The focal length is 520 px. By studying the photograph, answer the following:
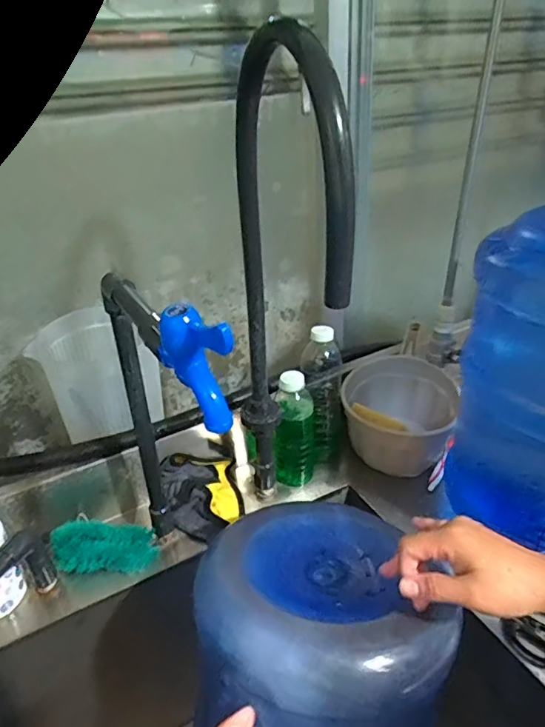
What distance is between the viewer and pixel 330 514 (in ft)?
1.984

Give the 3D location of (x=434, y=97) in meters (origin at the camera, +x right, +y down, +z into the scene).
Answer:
(0.300, -0.494, 0.973)

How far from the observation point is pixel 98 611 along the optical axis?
63.7 cm

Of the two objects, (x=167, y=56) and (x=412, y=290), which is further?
(x=412, y=290)

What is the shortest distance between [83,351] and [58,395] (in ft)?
0.220

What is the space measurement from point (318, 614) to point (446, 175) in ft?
2.994

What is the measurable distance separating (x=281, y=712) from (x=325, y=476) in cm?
36.3

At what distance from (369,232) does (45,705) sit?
0.879m

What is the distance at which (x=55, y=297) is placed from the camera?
2.251 feet

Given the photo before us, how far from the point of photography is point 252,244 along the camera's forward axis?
55.9cm

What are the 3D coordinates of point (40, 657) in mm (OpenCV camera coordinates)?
(-292, 369, 659)

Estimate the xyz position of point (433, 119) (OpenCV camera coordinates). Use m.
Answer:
(0.312, -0.473, 1.016)

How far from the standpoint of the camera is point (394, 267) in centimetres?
96.7

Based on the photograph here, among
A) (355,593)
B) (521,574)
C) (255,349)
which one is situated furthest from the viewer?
(255,349)

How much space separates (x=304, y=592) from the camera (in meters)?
0.492

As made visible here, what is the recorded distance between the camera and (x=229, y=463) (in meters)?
0.777

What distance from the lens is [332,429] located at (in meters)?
0.765

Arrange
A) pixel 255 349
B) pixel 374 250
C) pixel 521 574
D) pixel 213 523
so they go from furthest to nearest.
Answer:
pixel 374 250
pixel 213 523
pixel 255 349
pixel 521 574

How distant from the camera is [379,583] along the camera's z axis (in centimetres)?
50.0

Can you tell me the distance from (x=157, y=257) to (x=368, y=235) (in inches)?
15.77

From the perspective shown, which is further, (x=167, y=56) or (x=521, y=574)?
(x=167, y=56)

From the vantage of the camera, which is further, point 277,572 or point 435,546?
point 277,572

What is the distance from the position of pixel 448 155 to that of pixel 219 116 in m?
0.587
